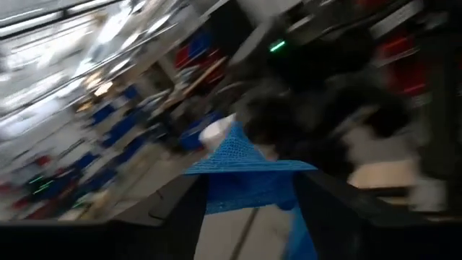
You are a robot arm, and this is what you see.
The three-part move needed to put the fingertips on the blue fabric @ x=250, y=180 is 0.2 cm to the left, 0.2 cm down and 0.4 cm back.
